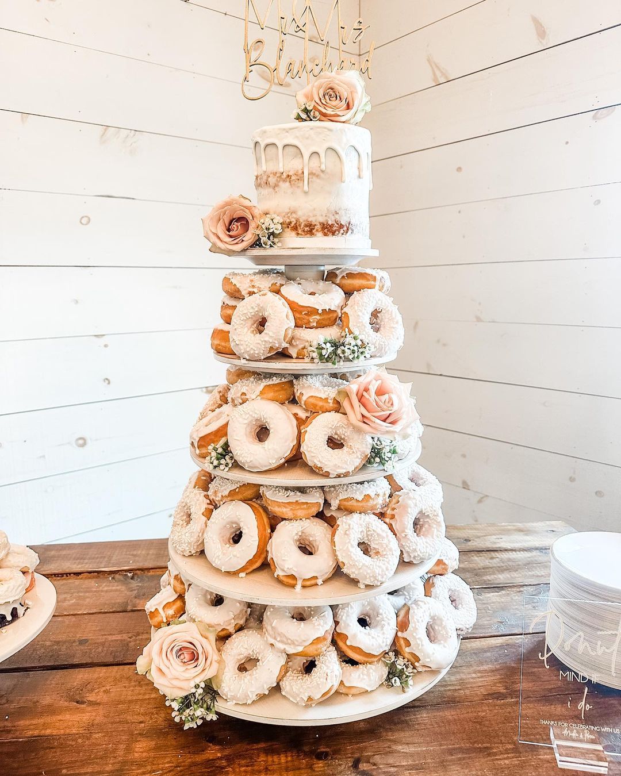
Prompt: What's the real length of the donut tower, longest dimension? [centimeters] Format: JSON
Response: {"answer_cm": 79.0}

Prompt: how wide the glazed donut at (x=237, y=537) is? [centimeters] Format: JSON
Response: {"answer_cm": 9.0}

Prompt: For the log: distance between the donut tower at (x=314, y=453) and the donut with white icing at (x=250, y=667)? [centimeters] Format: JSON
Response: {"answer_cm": 28.2}

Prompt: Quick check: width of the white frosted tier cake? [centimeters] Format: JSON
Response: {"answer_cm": 15.1}

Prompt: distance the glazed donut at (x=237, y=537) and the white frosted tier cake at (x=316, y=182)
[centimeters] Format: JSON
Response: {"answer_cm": 46.2}

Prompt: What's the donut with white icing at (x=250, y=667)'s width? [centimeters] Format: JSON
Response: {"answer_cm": 8.8}

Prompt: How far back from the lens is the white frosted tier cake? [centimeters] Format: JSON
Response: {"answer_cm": 107.7}

